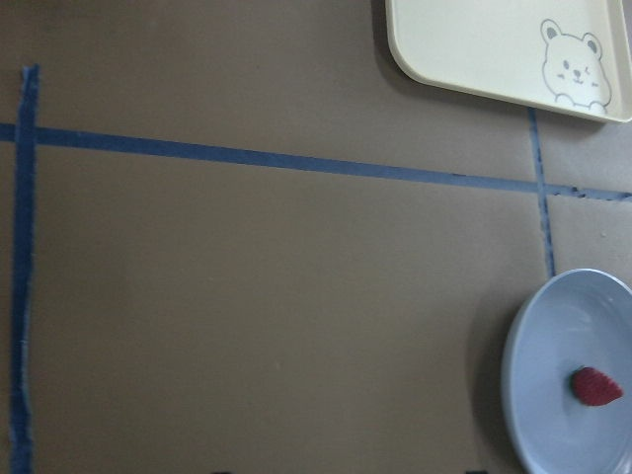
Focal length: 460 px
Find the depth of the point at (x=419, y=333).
13.4 inches
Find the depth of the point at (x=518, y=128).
16.4 inches
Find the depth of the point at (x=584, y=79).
18.3 inches
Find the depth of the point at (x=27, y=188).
9.7 inches
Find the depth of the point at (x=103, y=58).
10.7 inches
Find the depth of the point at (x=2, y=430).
8.9 inches
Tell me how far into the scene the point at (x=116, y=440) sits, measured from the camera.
9.7 inches
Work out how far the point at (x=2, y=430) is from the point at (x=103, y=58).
8.2 inches
